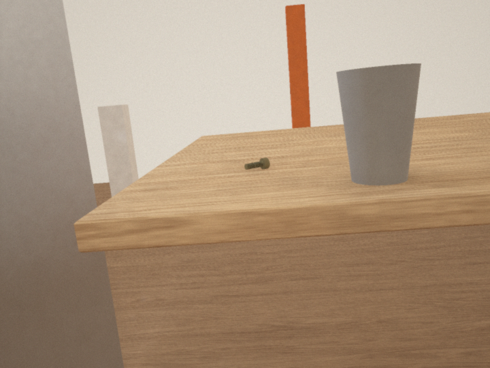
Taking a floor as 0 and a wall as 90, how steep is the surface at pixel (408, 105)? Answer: 84 degrees.
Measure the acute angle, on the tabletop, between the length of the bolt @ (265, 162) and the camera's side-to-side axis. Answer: 31 degrees.
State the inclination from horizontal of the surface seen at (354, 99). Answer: 84 degrees.
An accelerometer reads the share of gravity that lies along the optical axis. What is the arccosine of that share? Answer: 78 degrees.
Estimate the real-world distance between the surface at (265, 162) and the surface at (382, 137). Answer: 18 centimetres.
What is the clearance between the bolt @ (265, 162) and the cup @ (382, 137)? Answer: 13 centimetres.
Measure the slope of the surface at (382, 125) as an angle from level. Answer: 84 degrees.
